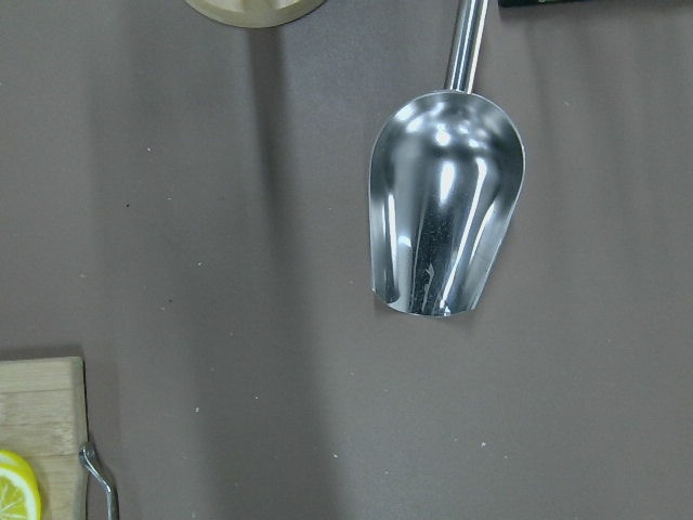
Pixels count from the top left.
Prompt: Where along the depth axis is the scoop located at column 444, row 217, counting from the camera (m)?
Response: 0.329 meters

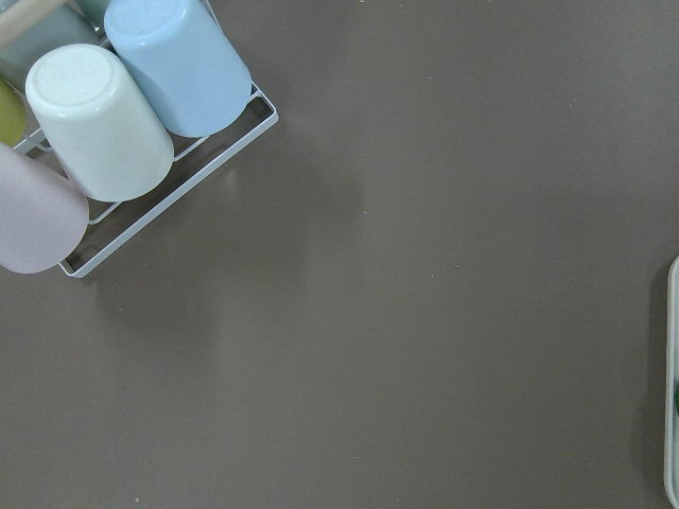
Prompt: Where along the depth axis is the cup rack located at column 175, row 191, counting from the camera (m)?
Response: 0.425 meters

